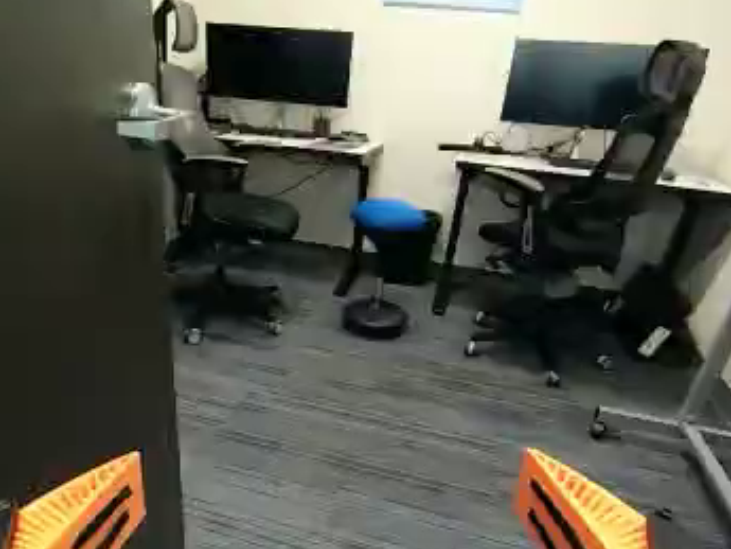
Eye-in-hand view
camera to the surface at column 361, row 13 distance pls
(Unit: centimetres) Around 293.8 centimetres.
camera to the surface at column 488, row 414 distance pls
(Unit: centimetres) Around 189.8 centimetres.
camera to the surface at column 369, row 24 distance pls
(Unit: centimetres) Around 294.5 centimetres.
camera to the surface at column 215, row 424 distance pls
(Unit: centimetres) Around 162.7 centimetres.
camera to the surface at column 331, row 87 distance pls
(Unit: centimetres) Around 285.9 centimetres.
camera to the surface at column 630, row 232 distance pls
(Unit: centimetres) Around 294.7 centimetres.
